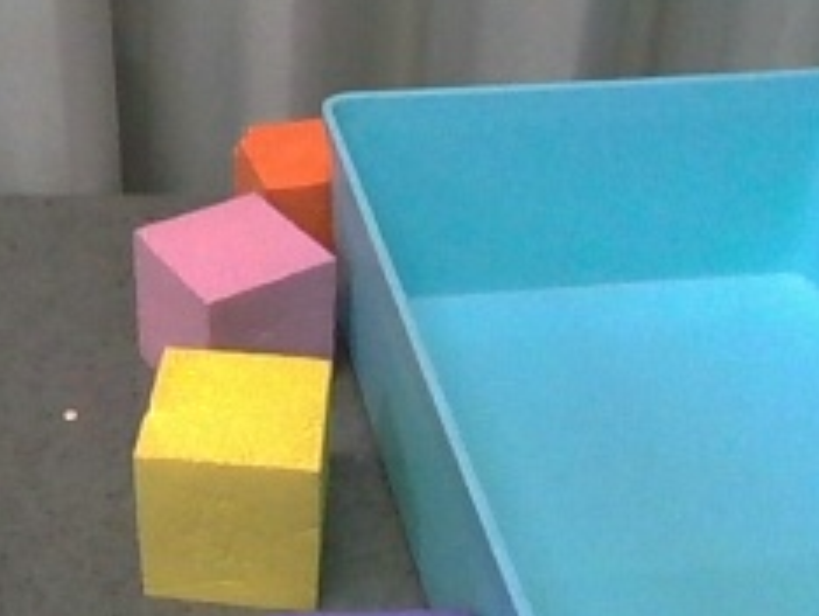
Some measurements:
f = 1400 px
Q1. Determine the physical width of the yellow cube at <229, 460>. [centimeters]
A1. 6.0 cm or so.

